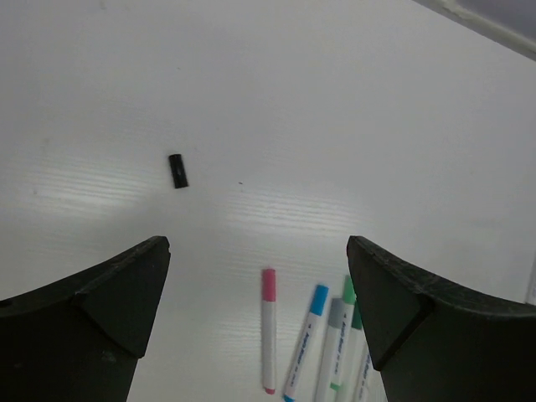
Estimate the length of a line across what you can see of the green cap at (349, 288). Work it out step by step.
Real size ≈ 3.0 cm
Edges: (349, 275), (349, 303)
Size in pixels = 303 - 275 = 28 px
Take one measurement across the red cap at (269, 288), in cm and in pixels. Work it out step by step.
Real size ≈ 3.2 cm
Edges: (269, 268), (269, 301)
Size in pixels = 301 - 268 = 33 px
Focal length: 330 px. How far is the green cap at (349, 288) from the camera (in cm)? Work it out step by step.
Distance = focal length · real size / size in pixels = 330 · 3.0 / 28 = 35.4 cm
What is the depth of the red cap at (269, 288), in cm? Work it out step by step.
Distance = focal length · real size / size in pixels = 330 · 3.2 / 33 = 32.0 cm
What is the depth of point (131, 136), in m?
0.284
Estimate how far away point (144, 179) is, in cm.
28.7
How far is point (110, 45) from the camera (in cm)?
27.8
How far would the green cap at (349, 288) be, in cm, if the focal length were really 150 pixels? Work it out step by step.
Distance = focal length · real size / size in pixels = 150 · 3.0 / 28 = 16.1 cm
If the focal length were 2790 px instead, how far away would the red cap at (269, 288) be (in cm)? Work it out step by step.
Distance = focal length · real size / size in pixels = 2790 · 3.2 / 33 = 270.5 cm
